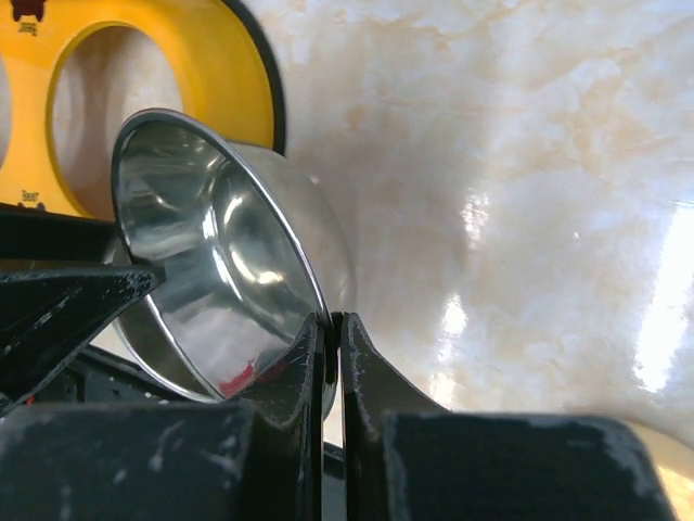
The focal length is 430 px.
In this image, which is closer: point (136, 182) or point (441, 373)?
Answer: point (136, 182)
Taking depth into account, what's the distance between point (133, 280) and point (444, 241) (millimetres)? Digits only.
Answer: 161
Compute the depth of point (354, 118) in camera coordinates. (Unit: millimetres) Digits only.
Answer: 247
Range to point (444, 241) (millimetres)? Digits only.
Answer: 234
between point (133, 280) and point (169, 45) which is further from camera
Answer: point (169, 45)
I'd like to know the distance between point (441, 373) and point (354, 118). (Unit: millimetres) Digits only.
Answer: 156
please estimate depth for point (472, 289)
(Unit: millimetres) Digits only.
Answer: 231
